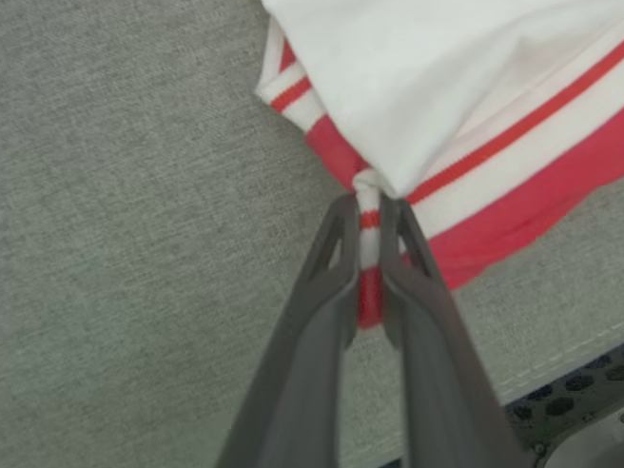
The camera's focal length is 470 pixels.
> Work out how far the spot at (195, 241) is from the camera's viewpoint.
approximately 0.133 meters
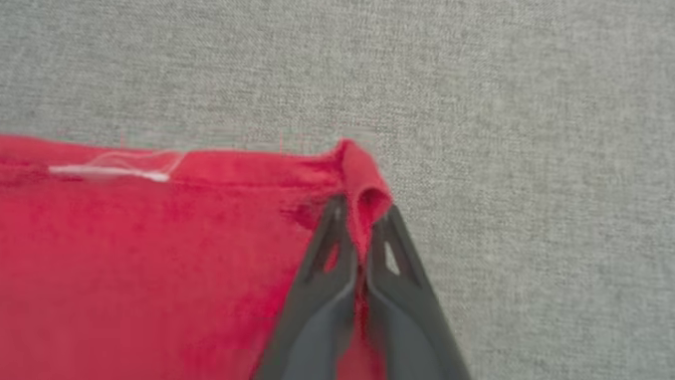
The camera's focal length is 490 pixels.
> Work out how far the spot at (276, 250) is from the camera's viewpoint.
approximately 0.133 meters
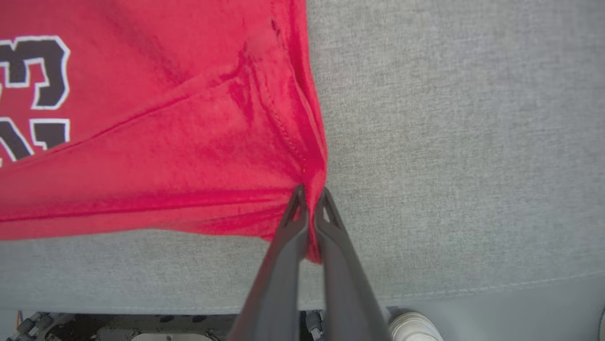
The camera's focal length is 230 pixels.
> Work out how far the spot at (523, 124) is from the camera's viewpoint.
approximately 0.114 meters
